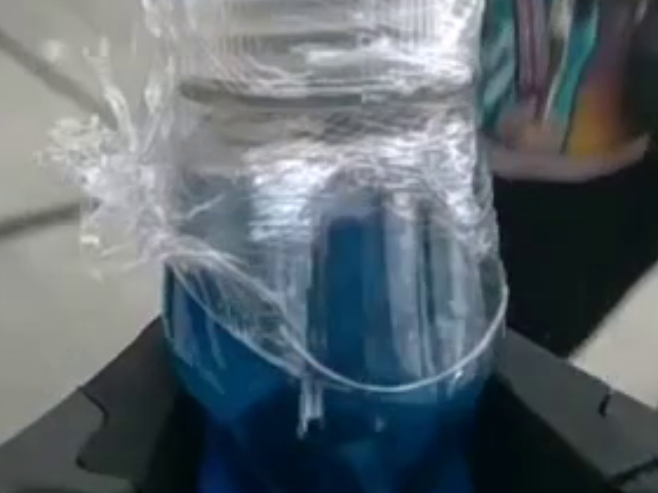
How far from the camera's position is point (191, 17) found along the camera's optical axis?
0.073m

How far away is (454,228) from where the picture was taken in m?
0.072

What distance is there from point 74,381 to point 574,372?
174.0 cm

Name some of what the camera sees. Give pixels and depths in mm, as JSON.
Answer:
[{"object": "bottle", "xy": [318, 245], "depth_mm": 72}]

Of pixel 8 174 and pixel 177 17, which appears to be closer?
pixel 177 17

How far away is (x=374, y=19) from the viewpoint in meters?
0.070

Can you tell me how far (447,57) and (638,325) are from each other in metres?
3.264

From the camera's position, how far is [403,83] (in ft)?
0.231

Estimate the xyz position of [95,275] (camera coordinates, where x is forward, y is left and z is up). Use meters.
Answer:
(2.012, 0.635, -0.079)

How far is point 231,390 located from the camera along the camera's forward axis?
74 mm

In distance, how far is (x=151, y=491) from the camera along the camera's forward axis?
0.065 meters

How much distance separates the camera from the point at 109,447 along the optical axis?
6.4 cm

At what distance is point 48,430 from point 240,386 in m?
0.018

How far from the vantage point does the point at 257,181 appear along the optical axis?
2.86 inches

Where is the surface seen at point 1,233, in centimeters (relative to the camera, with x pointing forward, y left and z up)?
(199.6, 89.6, 3.5)

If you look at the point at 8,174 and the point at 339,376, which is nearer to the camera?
the point at 339,376
